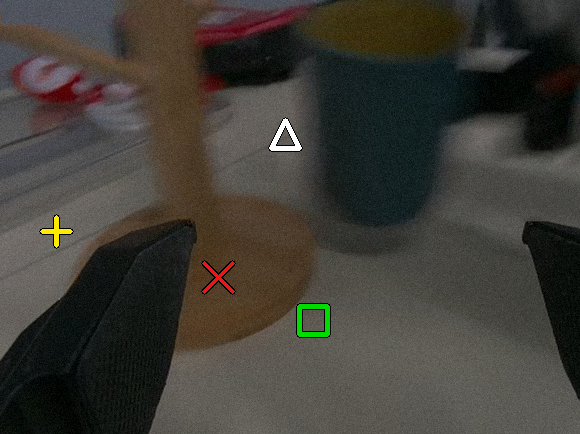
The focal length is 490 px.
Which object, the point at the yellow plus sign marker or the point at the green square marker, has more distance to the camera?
The point at the yellow plus sign marker
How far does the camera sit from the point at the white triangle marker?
0.442 meters
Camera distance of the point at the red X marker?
0.251 meters
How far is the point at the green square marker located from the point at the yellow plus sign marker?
0.184 meters
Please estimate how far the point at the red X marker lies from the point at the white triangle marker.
0.220 meters
